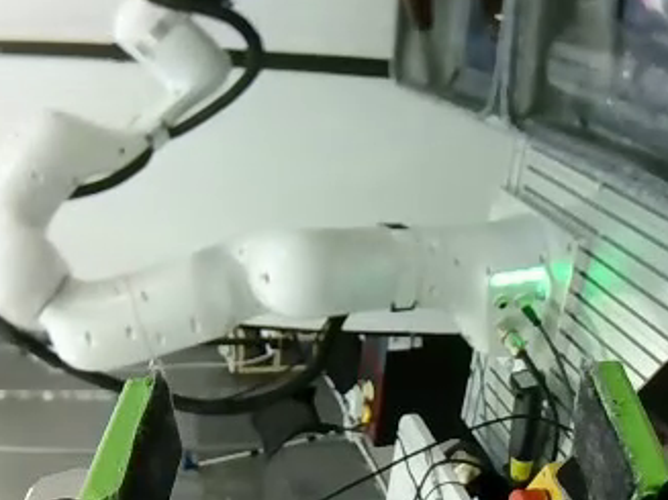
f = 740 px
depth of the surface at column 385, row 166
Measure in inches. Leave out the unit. 59.9
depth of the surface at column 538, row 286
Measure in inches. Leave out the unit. 36.0
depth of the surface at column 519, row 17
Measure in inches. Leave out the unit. 22.6
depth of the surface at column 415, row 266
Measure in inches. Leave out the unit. 36.8
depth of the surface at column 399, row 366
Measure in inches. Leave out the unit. 78.4
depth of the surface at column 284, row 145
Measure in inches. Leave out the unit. 57.3
